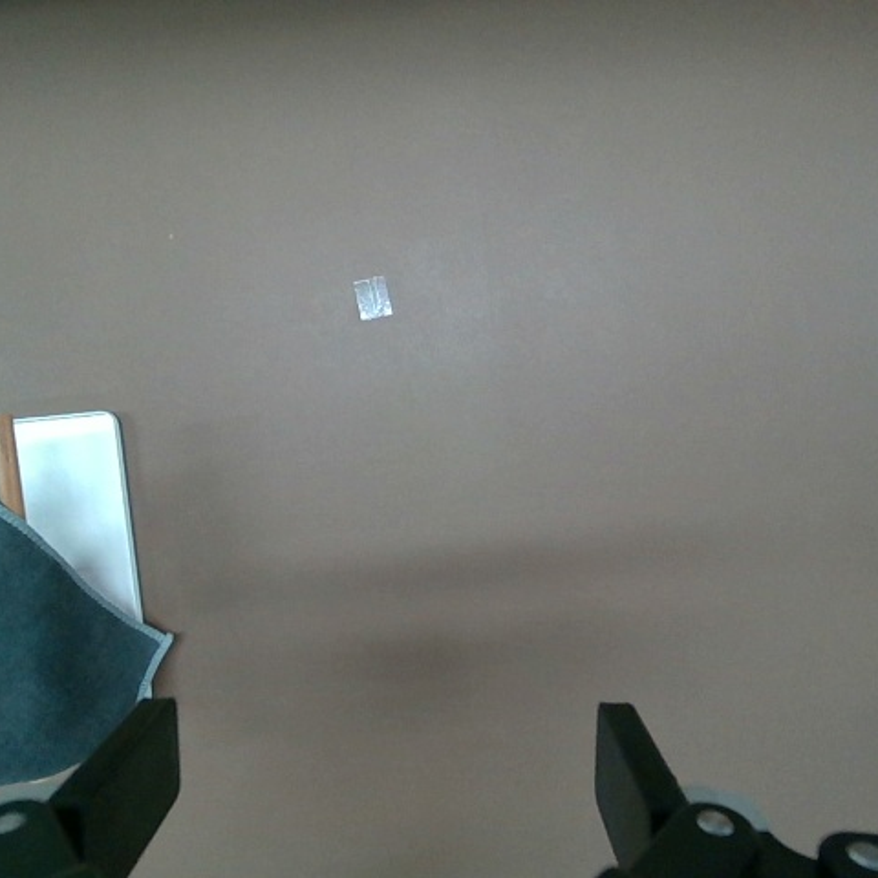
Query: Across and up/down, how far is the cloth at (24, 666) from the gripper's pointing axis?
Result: left by 25.5 cm and down by 10.5 cm
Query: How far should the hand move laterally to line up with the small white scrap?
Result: left by 3.6 cm
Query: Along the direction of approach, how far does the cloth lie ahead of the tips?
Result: approx. 28.1 cm
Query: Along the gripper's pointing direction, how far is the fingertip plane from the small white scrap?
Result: approx. 39.1 cm
